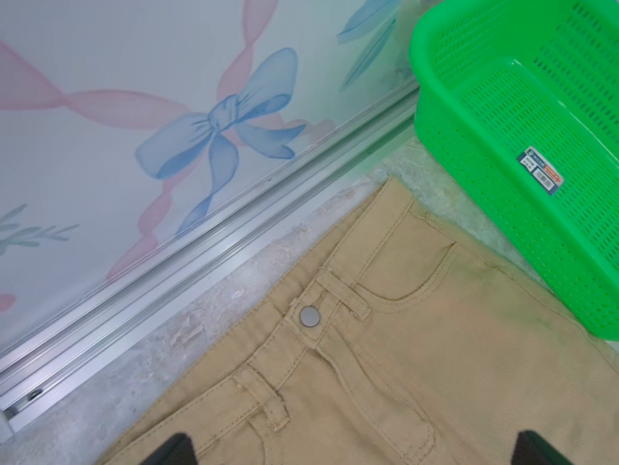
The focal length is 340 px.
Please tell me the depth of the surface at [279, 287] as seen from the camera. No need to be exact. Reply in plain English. The estimated depth of the surface at [279, 287] from the camera is 31 cm.
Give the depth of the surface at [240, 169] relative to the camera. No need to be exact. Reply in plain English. The range from the camera to the surface at [240, 169] is 33 cm.
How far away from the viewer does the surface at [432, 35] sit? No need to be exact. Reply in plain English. From the viewpoint of this photo, the surface at [432, 35] is 30 cm away.
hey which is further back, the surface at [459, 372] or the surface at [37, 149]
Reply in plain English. For the surface at [459, 372] versus the surface at [37, 149], the deeper object is the surface at [459, 372].
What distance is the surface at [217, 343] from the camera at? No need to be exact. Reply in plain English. From the viewpoint of this photo, the surface at [217, 343] is 29 cm away.
